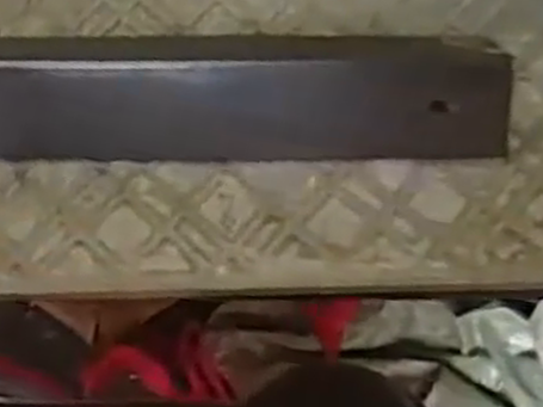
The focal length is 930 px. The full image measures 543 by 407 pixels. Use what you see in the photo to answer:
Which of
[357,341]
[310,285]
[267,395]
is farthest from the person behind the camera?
[357,341]

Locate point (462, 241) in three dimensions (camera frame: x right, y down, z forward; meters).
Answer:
(0.063, 0.012, 0.321)

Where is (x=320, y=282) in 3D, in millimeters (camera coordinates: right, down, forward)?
(16, 25, 310)

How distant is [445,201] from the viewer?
1.068ft

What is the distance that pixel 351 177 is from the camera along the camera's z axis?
32.5cm

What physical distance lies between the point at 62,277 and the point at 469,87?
0.150 m

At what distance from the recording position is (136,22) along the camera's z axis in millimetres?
340

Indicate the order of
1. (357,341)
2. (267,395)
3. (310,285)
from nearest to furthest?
(310,285) < (267,395) < (357,341)

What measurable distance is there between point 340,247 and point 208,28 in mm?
95

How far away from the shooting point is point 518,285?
12.62 inches

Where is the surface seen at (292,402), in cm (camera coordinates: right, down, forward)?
(1.3, 13.3, 64.3)

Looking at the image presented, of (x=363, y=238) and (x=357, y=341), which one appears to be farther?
(x=357, y=341)

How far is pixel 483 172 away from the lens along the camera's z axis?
328 mm

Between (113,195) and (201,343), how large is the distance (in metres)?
0.720

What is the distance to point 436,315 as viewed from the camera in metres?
0.953

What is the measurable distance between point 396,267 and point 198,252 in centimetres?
6.5

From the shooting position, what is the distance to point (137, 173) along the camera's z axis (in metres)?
0.319

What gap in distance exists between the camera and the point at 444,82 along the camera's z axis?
31.7 cm

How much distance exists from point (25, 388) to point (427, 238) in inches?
31.32

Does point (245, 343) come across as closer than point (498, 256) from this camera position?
No

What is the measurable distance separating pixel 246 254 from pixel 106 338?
2.443 ft

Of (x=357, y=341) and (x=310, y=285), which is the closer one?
(x=310, y=285)

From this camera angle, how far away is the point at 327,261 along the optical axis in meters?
0.313
